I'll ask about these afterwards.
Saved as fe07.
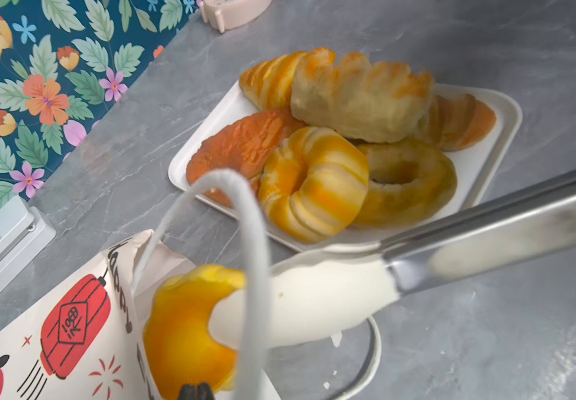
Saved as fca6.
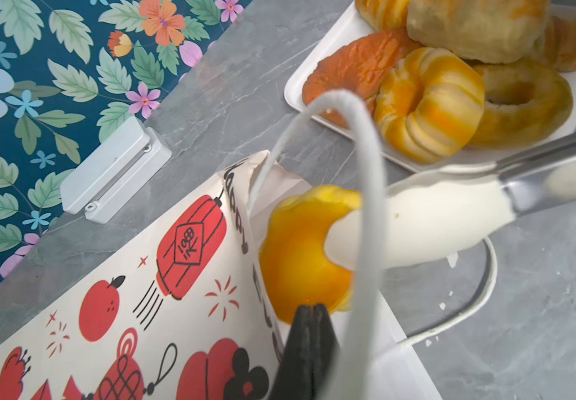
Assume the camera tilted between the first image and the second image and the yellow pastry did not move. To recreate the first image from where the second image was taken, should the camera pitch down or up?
up
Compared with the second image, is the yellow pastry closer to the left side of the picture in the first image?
yes
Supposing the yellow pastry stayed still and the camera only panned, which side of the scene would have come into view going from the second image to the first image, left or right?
right
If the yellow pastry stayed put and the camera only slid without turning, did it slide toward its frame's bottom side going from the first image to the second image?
yes
